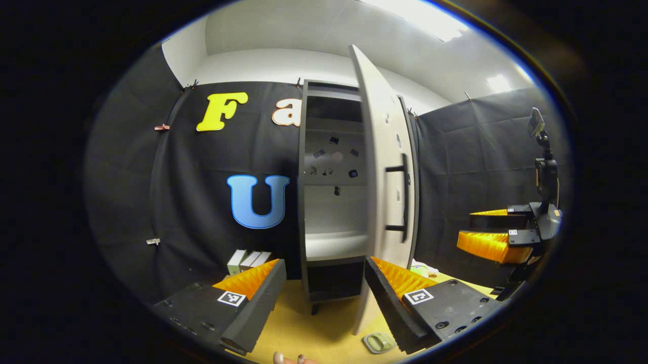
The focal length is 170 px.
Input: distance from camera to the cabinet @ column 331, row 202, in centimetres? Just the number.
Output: 75.2
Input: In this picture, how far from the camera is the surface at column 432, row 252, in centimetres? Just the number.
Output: 98.6
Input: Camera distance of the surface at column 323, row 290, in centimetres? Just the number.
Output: 45.2
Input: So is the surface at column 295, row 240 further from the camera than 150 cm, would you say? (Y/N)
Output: N
